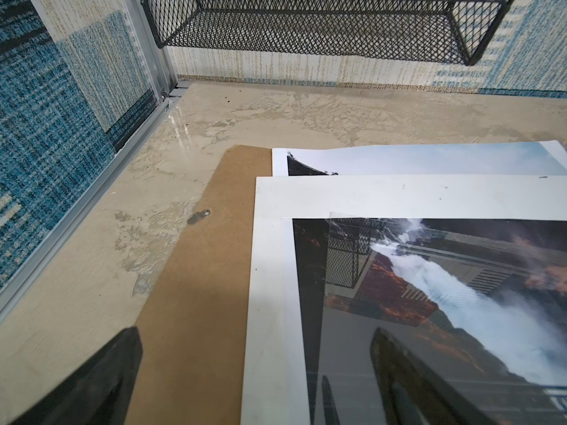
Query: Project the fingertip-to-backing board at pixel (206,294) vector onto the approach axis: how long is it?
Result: about 6.9 centimeters
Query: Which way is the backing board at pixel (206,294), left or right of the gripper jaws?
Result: left
